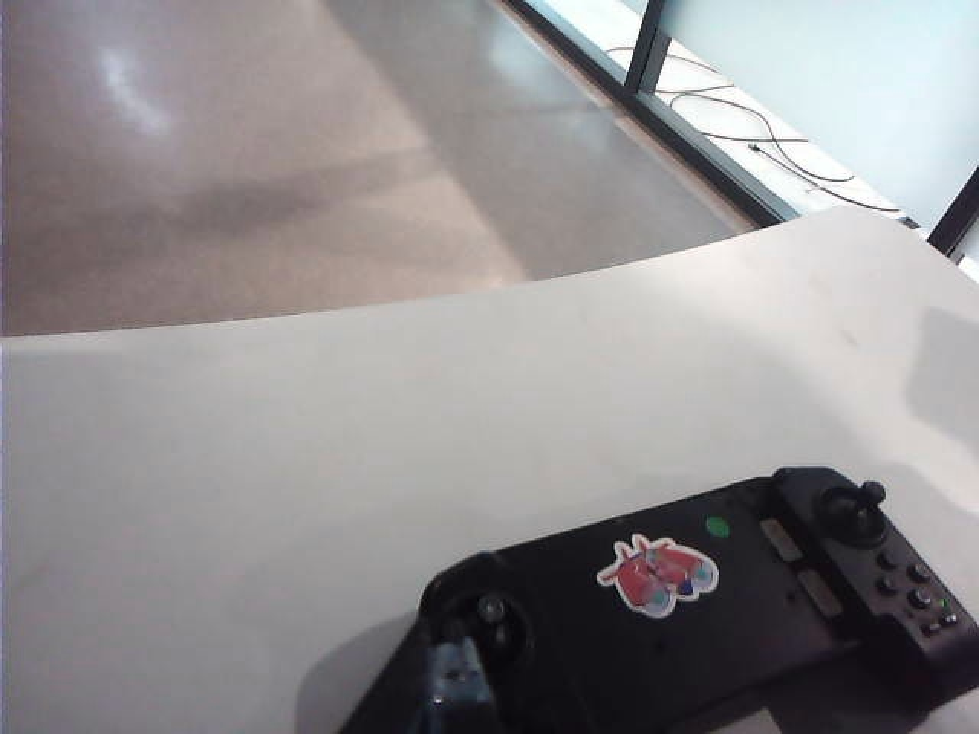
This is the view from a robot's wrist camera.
1. What's the actual width across the red-and-white sticker in inches?
1.4
2. Guess how far the red-and-white sticker is from the lens. Give it in inches.
10.9
